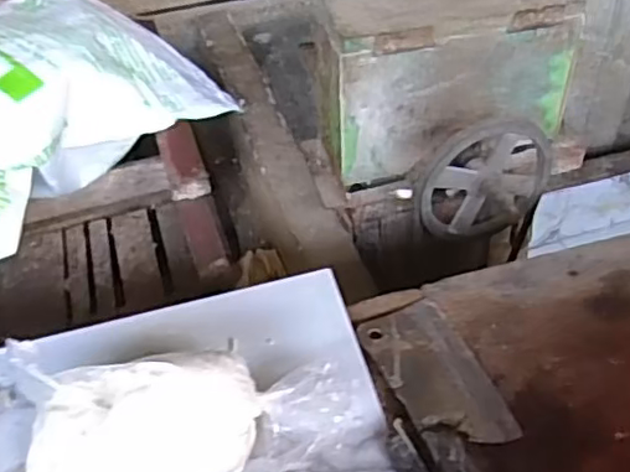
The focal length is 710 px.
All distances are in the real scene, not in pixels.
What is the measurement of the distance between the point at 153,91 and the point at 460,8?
47.8 cm

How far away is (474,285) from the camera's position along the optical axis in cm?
65.8

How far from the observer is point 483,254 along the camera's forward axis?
3.668ft

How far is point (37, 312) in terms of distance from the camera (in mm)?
1173

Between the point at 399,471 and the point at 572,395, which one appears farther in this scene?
the point at 572,395

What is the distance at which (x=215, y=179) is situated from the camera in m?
1.352

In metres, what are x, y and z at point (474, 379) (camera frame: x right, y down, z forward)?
(0.129, 0.115, 0.572)

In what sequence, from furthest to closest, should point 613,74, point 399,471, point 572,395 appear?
point 613,74 > point 572,395 > point 399,471

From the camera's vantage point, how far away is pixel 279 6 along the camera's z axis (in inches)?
62.16

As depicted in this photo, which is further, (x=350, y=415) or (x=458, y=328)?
(x=458, y=328)

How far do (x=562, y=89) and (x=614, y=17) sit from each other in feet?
2.883

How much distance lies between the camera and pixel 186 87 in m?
1.144

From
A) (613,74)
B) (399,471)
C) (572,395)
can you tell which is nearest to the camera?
(399,471)

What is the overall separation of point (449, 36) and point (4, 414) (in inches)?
25.10

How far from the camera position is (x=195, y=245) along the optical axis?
46.19 inches

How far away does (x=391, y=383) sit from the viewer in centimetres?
57.2

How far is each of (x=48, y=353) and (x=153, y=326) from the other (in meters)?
0.081

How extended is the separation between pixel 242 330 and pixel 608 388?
0.306m

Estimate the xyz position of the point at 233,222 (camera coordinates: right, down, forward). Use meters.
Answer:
(-0.141, -0.026, 1.283)

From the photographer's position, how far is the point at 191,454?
503mm

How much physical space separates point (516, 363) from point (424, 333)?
8.0cm

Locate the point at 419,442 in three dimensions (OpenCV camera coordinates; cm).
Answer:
(7.7, 14.9, 52.2)
